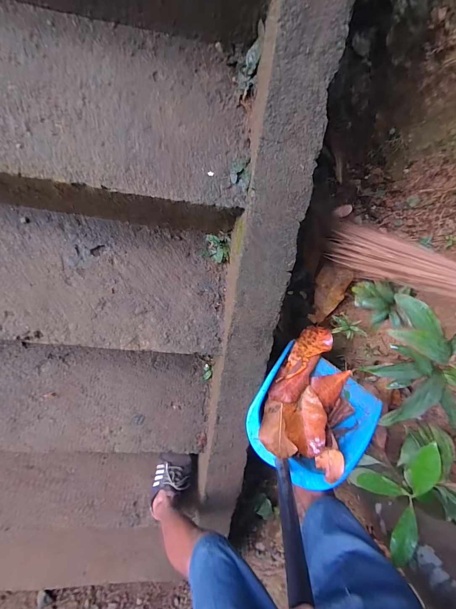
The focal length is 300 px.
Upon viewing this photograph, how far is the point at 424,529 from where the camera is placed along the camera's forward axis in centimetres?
66.9

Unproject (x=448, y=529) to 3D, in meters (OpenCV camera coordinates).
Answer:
(0.472, 0.481, 0.643)

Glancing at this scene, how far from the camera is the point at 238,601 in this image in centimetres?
48.8

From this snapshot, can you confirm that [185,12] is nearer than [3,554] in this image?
Yes

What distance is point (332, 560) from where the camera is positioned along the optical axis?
1.762ft

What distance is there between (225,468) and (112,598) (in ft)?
3.106

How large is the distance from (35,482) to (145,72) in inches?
44.60

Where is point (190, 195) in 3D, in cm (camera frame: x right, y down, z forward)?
(-6.8, -20.1, 55.2)

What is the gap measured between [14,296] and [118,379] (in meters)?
0.336

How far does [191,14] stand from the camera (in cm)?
51.7

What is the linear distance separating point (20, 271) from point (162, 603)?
1.508 metres

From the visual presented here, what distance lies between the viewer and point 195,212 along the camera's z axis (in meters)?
0.602

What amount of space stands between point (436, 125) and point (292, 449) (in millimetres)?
880

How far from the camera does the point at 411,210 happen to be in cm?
87.2

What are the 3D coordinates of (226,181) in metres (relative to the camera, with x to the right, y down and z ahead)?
(-0.004, -0.231, 0.563)

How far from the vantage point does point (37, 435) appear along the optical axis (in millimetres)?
787

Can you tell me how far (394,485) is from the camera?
1.925 ft

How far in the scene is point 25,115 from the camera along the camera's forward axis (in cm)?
51.6

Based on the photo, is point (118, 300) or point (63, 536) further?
point (63, 536)

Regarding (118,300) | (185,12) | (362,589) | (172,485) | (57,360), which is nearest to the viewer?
(362,589)

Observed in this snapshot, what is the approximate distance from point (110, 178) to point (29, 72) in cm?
22.4

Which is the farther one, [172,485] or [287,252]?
[172,485]

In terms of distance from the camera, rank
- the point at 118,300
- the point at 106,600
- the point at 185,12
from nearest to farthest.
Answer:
the point at 185,12
the point at 118,300
the point at 106,600
